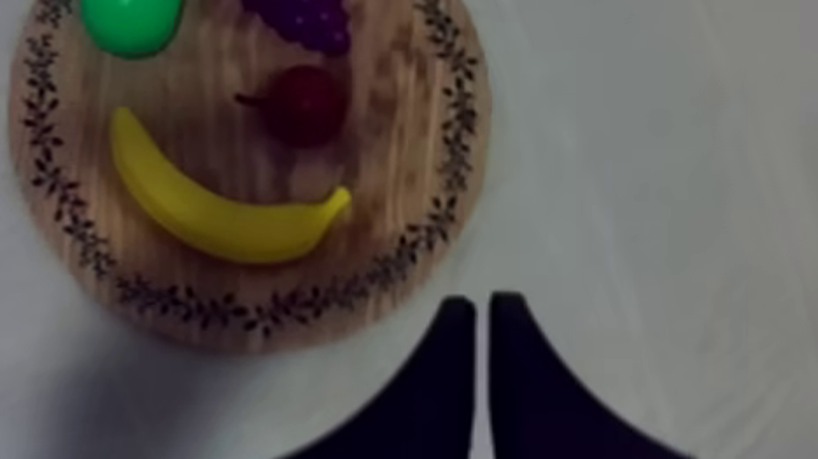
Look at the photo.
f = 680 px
What's the minimum gripper opening that fits around the small red fruit @ (309, 104)?
A: 5.0 centimetres
B: 23.8 centimetres
C: 10.9 centimetres
D: 2.3 centimetres
A
please estimate depth for the banana @ (219, 212)
A: 15.6 centimetres
B: 10.6 centimetres
C: 33.9 centimetres
D: 23.0 centimetres
C
